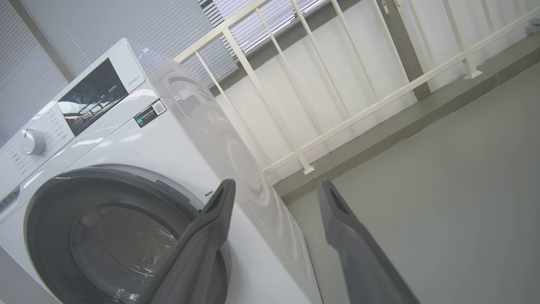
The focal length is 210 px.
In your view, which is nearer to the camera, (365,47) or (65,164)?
(65,164)

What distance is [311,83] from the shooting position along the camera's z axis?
1196 millimetres

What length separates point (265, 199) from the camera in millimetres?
635

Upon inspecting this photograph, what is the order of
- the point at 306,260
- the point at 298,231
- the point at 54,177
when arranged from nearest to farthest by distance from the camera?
the point at 54,177
the point at 306,260
the point at 298,231

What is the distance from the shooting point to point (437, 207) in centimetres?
64.9

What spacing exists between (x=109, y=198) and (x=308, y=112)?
3.435ft

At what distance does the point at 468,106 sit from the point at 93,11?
6.691 feet

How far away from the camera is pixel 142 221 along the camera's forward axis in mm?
464

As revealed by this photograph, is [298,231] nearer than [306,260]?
No

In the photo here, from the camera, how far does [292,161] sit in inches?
51.65

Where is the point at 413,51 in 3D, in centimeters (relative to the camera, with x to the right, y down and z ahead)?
(79.5, -54.1, 111.9)

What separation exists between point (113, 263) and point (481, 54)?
180.5 centimetres

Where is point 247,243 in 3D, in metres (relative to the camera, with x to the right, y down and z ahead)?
(-0.044, 0.197, 0.446)

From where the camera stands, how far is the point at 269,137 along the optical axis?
1271 millimetres

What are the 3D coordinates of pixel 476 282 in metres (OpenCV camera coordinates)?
(0.458, 0.289, 0.428)

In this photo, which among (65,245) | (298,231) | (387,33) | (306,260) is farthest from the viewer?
(387,33)

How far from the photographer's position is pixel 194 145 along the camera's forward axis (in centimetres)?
39.8

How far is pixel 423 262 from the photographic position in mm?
536

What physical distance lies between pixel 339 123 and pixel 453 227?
0.785m

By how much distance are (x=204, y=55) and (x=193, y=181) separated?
943 millimetres

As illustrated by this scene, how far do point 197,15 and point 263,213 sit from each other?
109.4cm

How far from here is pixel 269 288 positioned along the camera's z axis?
1.565ft

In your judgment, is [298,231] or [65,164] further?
[298,231]
